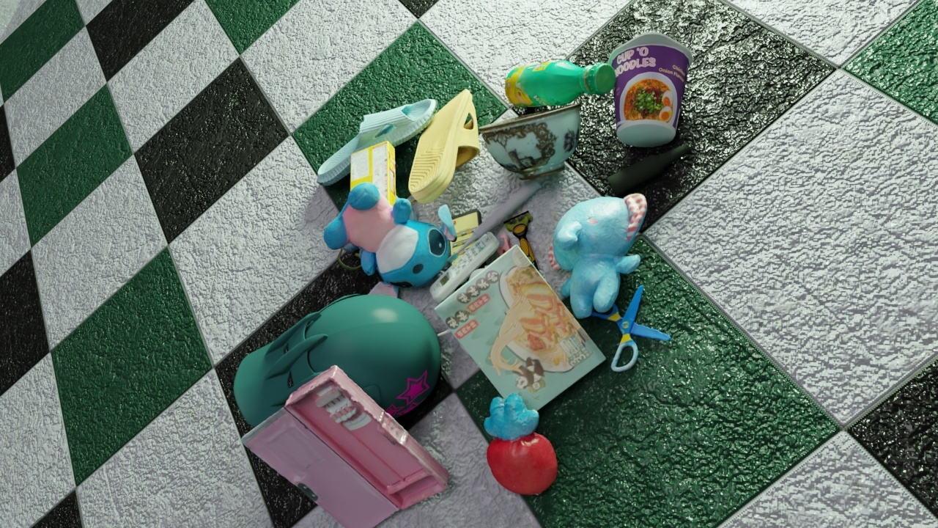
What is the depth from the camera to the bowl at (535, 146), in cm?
103.7
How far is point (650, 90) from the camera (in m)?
0.92
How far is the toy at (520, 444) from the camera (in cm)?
87.3
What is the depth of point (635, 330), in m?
0.90
